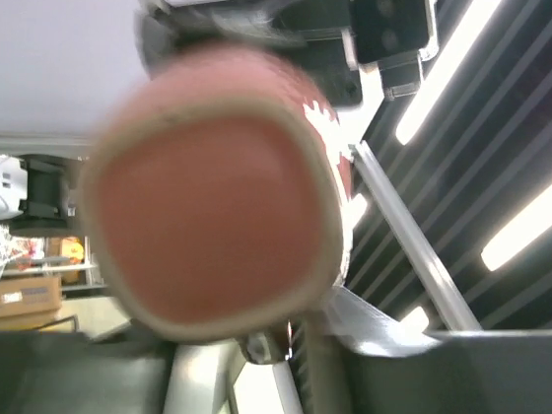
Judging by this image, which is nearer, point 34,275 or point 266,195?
point 266,195

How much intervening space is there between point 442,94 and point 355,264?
1.525 meters

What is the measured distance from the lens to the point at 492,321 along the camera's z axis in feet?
6.318

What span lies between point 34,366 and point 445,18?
2.337 m

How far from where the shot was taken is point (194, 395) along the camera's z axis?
0.244ft

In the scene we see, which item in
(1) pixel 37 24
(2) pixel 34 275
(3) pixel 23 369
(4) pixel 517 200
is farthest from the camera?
(2) pixel 34 275

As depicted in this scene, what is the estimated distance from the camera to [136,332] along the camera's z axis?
0.240 ft

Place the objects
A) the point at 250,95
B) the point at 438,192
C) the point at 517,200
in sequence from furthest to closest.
the point at 438,192, the point at 517,200, the point at 250,95

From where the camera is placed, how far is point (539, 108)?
5.202 ft

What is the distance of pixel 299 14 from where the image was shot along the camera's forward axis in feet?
0.606

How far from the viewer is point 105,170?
63mm

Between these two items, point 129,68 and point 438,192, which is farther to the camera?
point 438,192

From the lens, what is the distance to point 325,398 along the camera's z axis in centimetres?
7.1

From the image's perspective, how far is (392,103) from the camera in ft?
7.957

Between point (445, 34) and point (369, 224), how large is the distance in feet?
4.421

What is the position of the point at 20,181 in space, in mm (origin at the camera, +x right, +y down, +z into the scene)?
(-274, -27, 402)

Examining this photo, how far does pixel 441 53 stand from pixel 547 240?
3.402 feet

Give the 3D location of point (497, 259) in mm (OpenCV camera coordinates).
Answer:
(1041, 247, 1827)

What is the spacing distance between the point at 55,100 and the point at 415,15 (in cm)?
62.1

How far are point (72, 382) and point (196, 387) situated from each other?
0.044 metres

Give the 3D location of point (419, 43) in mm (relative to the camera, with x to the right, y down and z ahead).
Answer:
(76, -87, 208)

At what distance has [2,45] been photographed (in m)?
0.547
